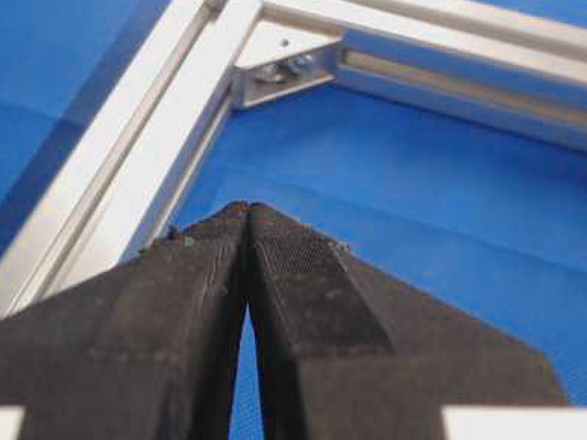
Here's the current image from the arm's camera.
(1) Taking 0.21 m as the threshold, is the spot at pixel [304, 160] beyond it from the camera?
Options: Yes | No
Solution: Yes
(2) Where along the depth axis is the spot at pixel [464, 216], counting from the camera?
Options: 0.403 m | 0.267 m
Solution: 0.267 m
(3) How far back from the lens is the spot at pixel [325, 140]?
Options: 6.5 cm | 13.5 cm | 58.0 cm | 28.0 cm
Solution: 28.0 cm
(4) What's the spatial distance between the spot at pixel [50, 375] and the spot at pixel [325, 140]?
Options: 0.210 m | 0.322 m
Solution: 0.210 m
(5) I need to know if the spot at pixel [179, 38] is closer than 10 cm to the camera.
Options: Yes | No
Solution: No
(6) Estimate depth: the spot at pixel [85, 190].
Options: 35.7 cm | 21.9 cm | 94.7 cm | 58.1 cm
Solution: 21.9 cm
